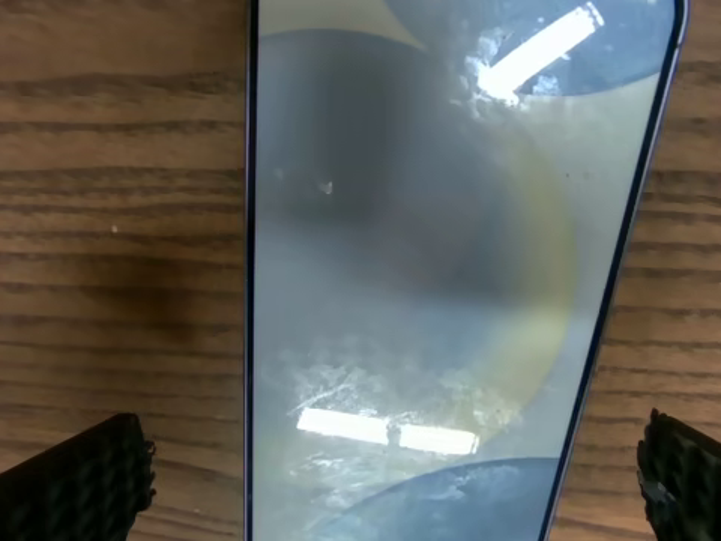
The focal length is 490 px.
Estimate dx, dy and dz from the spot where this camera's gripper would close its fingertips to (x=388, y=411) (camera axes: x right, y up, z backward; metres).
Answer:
(0.003, 0.001, -0.018)

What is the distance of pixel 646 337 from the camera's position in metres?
0.11

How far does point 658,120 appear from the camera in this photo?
9.3 cm

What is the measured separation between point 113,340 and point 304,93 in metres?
0.07

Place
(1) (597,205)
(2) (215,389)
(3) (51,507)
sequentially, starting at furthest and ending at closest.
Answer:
1. (2) (215,389)
2. (1) (597,205)
3. (3) (51,507)

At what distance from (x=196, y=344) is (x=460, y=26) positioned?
3.46 inches

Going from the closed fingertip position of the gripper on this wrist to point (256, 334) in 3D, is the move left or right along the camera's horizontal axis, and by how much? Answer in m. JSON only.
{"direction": "left", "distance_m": 0.027}

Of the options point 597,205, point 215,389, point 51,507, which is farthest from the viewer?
point 215,389

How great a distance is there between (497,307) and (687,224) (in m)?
0.04

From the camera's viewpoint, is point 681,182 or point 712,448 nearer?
point 712,448

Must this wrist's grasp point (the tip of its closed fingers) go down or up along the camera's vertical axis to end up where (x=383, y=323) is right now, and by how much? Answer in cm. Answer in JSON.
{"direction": "up", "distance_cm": 2.2}

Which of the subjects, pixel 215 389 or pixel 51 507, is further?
pixel 215 389

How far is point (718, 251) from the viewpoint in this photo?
10.2cm

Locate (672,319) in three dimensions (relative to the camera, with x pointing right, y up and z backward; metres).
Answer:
(0.071, -0.011, -0.108)

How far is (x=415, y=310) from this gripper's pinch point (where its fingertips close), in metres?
0.03

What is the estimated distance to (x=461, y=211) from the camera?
0.10 metres

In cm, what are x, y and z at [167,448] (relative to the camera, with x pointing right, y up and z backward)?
(-4.9, -4.5, -12.5)

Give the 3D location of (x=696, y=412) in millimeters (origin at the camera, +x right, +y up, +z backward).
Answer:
(83, -35, -115)

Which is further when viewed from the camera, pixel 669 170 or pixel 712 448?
pixel 669 170

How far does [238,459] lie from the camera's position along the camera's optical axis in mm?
125

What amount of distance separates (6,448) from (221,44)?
4.48 inches

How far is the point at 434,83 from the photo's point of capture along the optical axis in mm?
91

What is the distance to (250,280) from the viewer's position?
0.11m

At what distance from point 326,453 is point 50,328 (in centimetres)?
7.1

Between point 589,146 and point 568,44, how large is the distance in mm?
19

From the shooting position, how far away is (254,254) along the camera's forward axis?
105 mm

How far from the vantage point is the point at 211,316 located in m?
0.11
